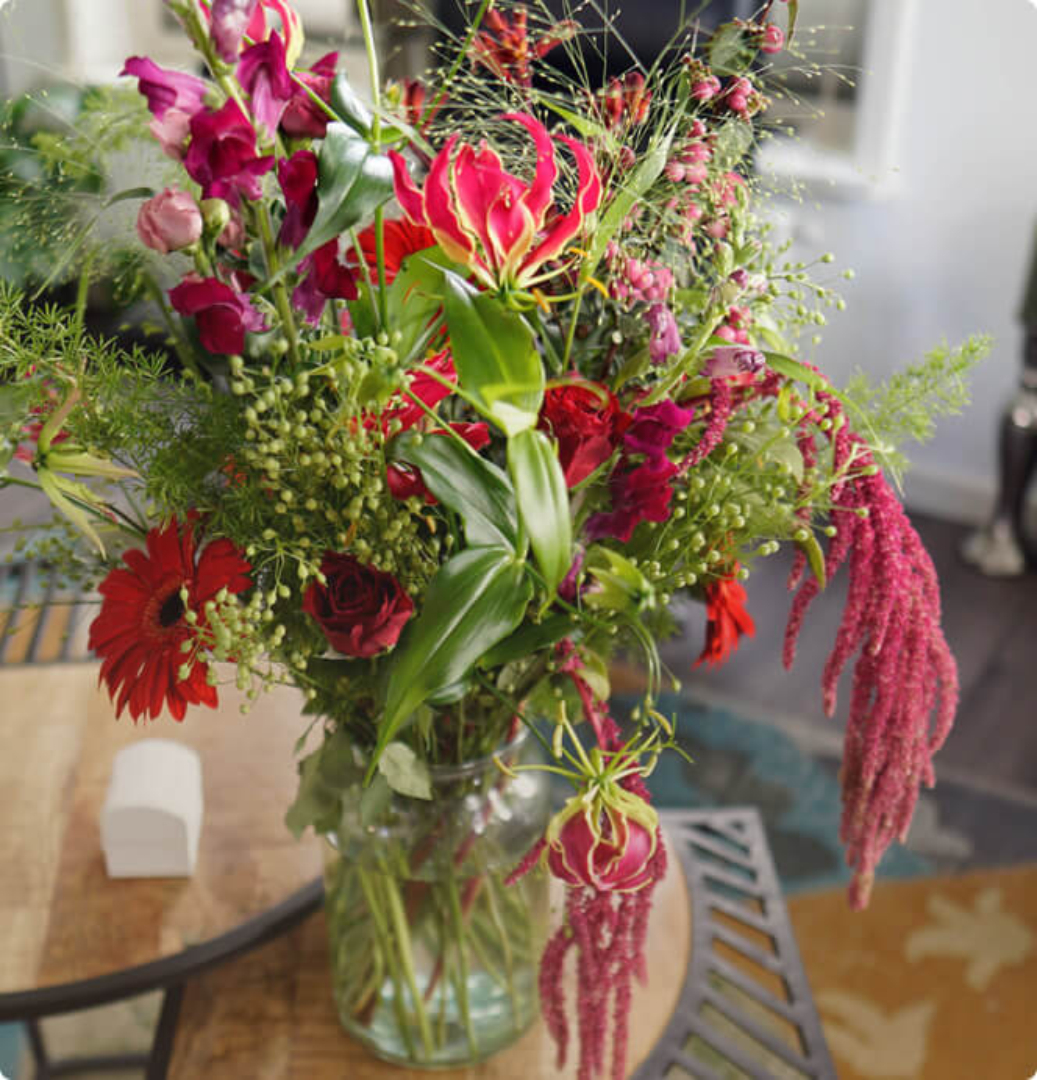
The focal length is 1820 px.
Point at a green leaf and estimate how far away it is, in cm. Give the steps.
Location: (452, 630)
Endpoints: (367, 777), (511, 552)
Size in the image = √((511 − 367)² + (777 − 552)²) = 267 px
Physical size ≈ 12.8 cm
Depth = focal length × physical size / size in the image = 1820 × 12.8 / 267 = 87.3 cm
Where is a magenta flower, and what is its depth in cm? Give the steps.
Location: (498, 205)
Endpoints: (399, 202), (597, 207)
Size in the image = √((597 − 399)² + (207 − 202)²) = 198 px
Physical size ≈ 9.2 cm
Depth = focal length × physical size / size in the image = 1820 × 9.2 / 198 = 84.6 cm
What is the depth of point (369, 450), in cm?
89.6
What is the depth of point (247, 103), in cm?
84.8
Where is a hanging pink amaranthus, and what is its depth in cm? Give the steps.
Location: (883, 657)
Endpoints: (826, 394), (864, 905)
Size in the image = √((864 − 826)² + (905 − 394)²) = 512 px
Physical size ≈ 26.7 cm
Depth = focal length × physical size / size in the image = 1820 × 26.7 / 512 = 94.9 cm
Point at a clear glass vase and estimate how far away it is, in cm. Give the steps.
Location: (441, 915)
Endpoints: (409, 1065), (472, 761)
Size in the image = √((472 − 409)² + (1065 − 761)²) = 310 px
Physical size ≈ 19.4 cm
Depth = focal length × physical size / size in the image = 1820 × 19.4 / 310 = 113.9 cm
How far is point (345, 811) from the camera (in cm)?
112.2
